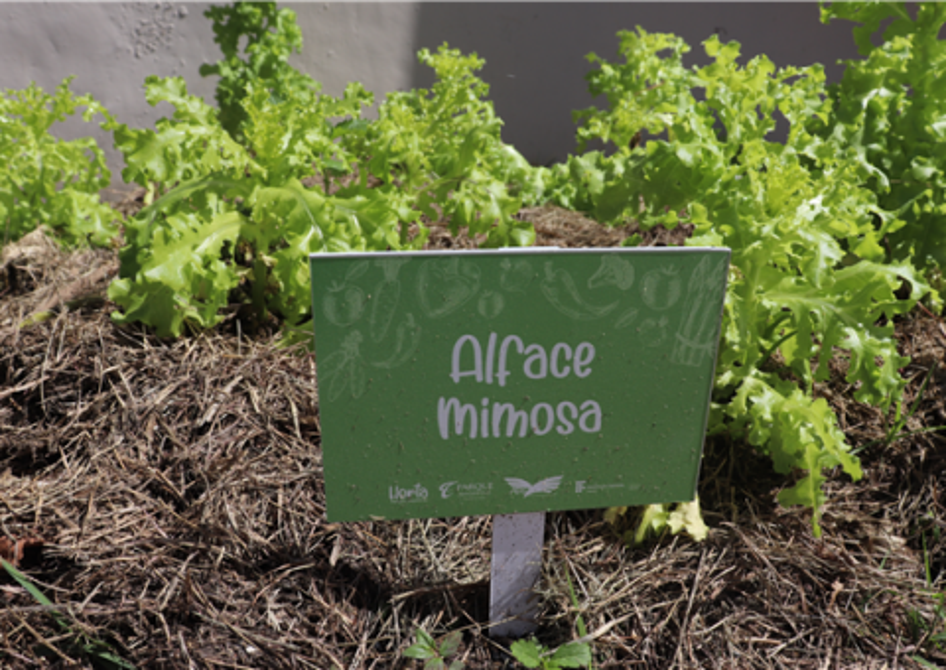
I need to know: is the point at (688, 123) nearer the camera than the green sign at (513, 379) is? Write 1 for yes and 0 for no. 0
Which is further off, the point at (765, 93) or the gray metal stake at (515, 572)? The point at (765, 93).
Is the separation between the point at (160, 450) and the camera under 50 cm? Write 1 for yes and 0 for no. 0
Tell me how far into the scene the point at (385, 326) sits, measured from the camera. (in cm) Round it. 50 cm.
